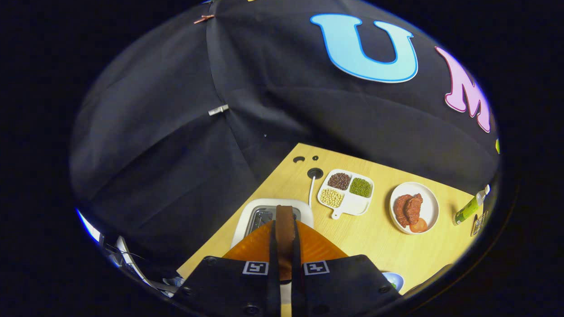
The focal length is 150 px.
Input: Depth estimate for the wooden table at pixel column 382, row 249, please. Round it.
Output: Approx. 25 cm.
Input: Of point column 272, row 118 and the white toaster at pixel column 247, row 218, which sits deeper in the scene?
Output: Point column 272, row 118.
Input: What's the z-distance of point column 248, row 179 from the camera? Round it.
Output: Approx. 90 cm.
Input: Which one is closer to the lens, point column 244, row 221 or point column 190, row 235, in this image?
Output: Point column 244, row 221.
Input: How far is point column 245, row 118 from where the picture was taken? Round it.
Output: Approx. 75 cm.
